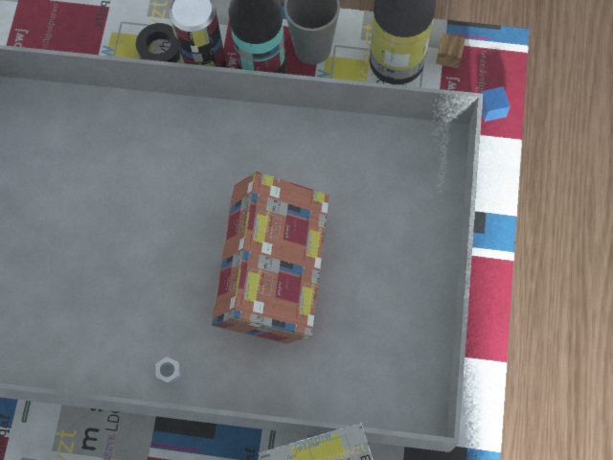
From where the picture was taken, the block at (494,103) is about 1163 mm away.
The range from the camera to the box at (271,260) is 1043 mm.
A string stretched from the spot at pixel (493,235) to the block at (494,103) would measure 160 mm.
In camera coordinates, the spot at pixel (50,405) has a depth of 1079 mm.
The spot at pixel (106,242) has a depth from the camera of 1139 mm.
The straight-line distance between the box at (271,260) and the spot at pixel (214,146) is 205 mm.
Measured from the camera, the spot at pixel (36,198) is 1159 mm away.
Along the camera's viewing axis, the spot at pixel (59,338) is 1101 mm out.
